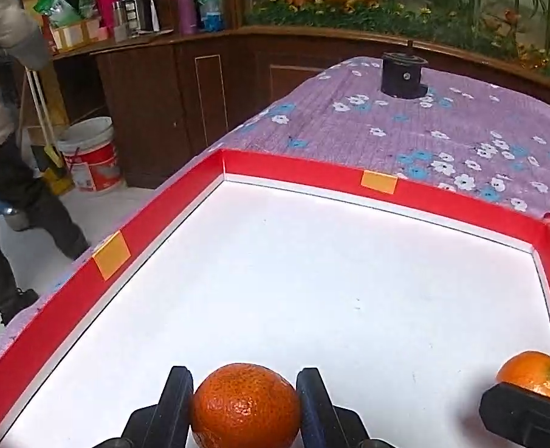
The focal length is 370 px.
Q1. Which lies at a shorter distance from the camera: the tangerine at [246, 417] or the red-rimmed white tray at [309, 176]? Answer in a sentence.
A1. Between the red-rimmed white tray at [309, 176] and the tangerine at [246, 417], the nearer to the camera turns out to be the tangerine.

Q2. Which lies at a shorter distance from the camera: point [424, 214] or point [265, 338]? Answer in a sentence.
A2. Between point [265, 338] and point [424, 214], the nearer to the camera turns out to be point [265, 338].

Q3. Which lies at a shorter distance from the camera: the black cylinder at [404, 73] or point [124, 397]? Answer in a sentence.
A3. Between point [124, 397] and the black cylinder at [404, 73], the nearer to the camera turns out to be point [124, 397].

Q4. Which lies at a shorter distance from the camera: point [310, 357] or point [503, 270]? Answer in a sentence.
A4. Between point [503, 270] and point [310, 357], the nearer to the camera turns out to be point [310, 357].

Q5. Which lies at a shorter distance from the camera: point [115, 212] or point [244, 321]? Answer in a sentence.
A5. Between point [244, 321] and point [115, 212], the nearer to the camera turns out to be point [244, 321].

